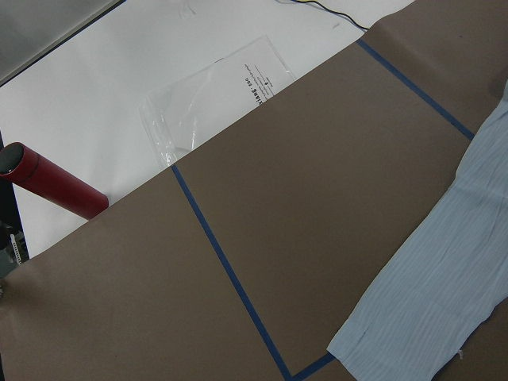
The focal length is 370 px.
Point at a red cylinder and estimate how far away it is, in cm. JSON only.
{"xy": [51, 186], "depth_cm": 66.4}
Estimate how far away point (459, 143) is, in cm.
53.3
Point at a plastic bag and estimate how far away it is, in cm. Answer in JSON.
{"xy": [210, 103], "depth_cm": 83.0}
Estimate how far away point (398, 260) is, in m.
0.492
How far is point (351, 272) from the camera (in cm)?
50.3
